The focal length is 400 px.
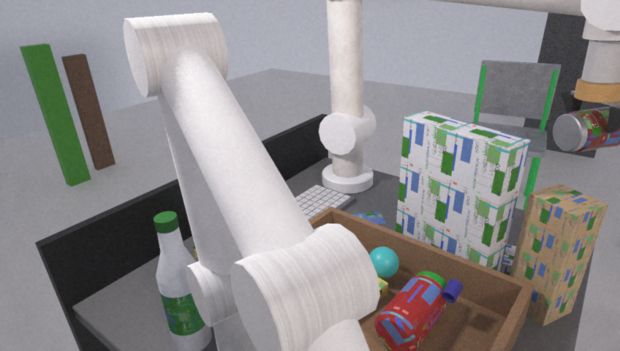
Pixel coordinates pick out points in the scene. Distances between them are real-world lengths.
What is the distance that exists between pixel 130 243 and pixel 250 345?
1.321 feet

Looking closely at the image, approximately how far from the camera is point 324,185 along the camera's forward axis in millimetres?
1080

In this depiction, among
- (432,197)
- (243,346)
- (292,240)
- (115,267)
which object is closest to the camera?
(292,240)

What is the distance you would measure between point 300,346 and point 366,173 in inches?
33.56

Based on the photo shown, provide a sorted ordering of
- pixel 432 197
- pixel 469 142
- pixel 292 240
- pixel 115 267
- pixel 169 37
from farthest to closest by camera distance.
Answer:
pixel 115 267 > pixel 432 197 > pixel 469 142 > pixel 169 37 > pixel 292 240

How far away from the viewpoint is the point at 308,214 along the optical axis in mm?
934

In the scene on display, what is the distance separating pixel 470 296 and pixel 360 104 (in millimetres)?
511

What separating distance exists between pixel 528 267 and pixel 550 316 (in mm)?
86

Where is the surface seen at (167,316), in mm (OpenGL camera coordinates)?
(-211, -210, -587)

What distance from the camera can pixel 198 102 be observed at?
0.336m

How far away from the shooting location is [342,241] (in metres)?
0.277

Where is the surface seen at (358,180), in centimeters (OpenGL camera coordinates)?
(12.8, -1.4, -104.1)

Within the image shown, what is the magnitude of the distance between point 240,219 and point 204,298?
0.599 feet

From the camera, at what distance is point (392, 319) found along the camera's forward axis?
0.572 m

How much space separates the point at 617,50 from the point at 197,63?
683 millimetres

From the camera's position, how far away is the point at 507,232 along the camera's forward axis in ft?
2.176

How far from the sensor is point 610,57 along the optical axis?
65.8cm

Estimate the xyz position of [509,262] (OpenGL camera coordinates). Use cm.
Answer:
(37.3, -16.1, -73.8)

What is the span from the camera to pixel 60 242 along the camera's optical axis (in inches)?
26.26

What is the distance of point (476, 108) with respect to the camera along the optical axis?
2.536 m

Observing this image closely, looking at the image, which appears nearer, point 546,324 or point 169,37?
point 169,37

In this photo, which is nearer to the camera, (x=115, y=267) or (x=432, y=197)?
(x=432, y=197)
